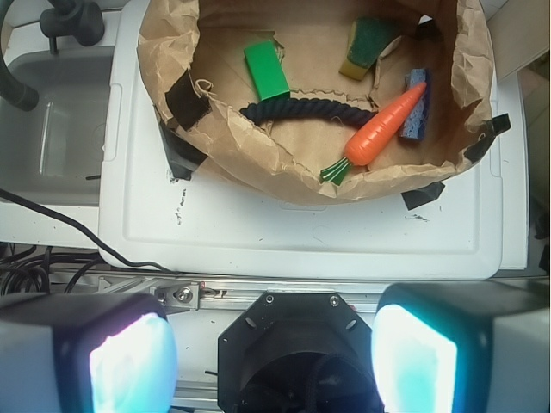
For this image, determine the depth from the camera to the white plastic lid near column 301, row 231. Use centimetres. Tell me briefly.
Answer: Maybe 28.2 cm.
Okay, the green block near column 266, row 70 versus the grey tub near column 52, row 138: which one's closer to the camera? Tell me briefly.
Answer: The green block, by the look of it.
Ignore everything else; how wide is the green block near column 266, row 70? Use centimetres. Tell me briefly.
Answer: 3.1 cm
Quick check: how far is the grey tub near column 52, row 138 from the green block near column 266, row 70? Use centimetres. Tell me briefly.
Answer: 31.1 cm or so.
